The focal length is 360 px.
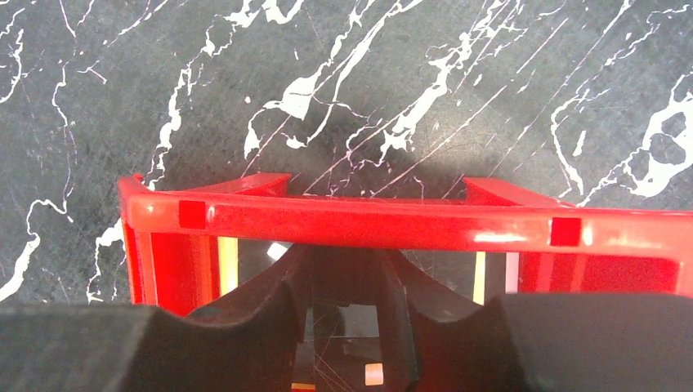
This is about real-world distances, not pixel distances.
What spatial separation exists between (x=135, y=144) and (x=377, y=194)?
4.61 inches

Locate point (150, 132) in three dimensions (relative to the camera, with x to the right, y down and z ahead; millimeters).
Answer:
(-92, -31, 165)

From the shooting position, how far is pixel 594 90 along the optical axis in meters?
0.147

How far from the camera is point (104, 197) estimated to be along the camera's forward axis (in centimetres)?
17.3

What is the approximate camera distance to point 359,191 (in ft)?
0.531

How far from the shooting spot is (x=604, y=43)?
144 millimetres

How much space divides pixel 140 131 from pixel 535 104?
7.02 inches

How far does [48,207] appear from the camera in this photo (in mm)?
176

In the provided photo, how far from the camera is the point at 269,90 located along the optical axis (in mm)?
158

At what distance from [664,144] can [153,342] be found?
0.640 feet

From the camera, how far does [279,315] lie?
3.25 inches

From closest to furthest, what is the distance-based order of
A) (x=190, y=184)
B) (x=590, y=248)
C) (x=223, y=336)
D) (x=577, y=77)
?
(x=223, y=336) → (x=590, y=248) → (x=577, y=77) → (x=190, y=184)

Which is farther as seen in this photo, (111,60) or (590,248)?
(111,60)

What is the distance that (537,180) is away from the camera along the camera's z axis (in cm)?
15.5

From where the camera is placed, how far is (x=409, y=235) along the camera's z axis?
8.8 centimetres

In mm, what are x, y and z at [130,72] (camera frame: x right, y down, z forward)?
(-100, -59, 161)

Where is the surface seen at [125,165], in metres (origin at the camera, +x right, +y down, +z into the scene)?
(-0.106, -0.016, 0.169)

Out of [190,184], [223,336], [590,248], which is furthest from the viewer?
[190,184]

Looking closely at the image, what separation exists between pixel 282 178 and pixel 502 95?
0.329 feet

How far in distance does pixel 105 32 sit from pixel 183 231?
0.424 ft

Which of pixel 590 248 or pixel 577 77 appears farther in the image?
pixel 577 77

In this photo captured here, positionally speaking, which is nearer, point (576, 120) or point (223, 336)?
point (223, 336)

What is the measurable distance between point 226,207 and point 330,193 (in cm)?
7.9
